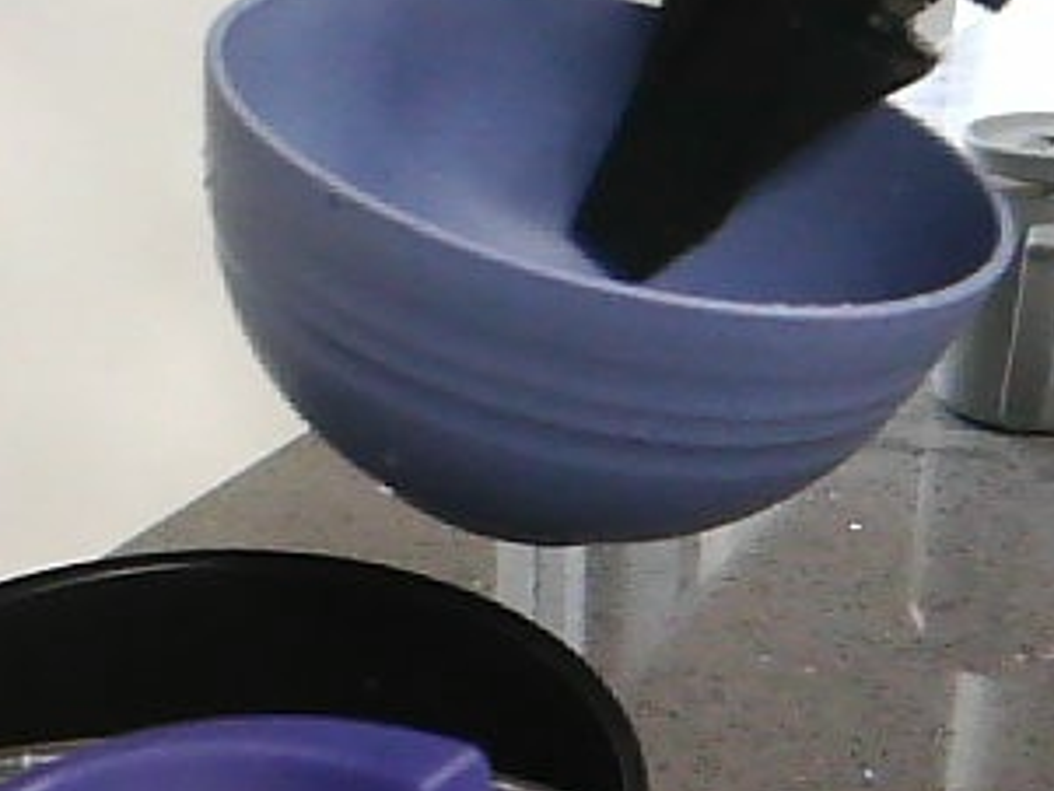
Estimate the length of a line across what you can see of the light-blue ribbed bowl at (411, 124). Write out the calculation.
Physical size ≈ 12.6 cm
Edge pixels: (207, 126), (895, 406)
Apparent size = √((895 - 207)² + (406 - 126)²) = 743 px
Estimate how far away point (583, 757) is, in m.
0.328
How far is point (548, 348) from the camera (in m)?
0.271
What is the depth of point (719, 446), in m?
0.287
